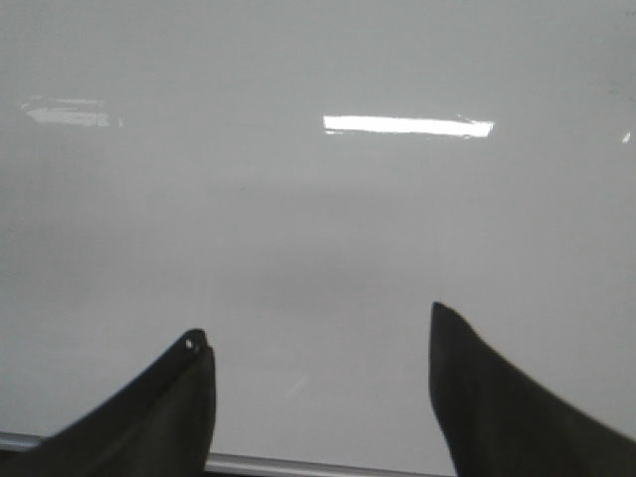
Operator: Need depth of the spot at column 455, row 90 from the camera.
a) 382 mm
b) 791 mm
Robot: a
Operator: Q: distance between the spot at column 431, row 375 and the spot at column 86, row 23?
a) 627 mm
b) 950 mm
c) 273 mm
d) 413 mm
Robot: d
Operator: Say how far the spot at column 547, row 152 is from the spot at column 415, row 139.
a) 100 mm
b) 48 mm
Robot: a
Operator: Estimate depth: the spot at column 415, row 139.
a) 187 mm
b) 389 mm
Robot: b
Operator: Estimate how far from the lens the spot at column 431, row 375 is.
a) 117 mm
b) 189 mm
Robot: a
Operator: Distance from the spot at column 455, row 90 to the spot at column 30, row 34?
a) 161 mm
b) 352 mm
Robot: b
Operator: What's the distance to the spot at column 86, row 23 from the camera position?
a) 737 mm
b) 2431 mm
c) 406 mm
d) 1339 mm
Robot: c
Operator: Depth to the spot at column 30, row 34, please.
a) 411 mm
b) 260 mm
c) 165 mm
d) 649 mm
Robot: a
